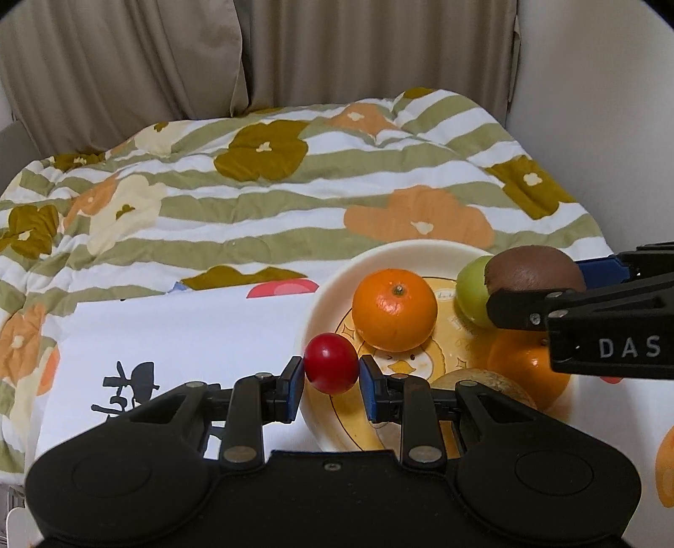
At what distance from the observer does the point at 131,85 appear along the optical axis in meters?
0.80

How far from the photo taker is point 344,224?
569mm

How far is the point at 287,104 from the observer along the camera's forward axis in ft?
3.35

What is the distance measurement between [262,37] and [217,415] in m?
1.12

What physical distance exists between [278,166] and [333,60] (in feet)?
1.94

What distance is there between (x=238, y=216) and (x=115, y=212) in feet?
1.25

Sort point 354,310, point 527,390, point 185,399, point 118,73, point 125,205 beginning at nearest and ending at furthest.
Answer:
point 185,399 < point 527,390 < point 354,310 < point 125,205 < point 118,73

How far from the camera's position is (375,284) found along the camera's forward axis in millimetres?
203

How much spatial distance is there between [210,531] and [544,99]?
1.30 m

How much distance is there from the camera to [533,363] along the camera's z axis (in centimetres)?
15.8

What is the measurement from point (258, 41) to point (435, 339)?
1.06 metres

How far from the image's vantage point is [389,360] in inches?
8.46

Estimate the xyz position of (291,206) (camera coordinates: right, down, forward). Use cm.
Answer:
(-8.4, -17.5, 62.2)

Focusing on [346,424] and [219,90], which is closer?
[346,424]

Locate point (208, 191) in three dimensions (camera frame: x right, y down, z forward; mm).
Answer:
(-294, -241, 678)

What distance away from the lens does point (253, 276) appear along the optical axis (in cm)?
53.0

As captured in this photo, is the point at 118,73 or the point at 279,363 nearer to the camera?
the point at 279,363

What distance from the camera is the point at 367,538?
40 millimetres

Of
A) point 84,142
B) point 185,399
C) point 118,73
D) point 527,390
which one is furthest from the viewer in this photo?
point 84,142

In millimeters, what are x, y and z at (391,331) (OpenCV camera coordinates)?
(38, 25, 196)

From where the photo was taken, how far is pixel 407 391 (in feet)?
0.32

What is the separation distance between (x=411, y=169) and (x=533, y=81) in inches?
30.61

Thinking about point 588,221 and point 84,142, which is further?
point 84,142
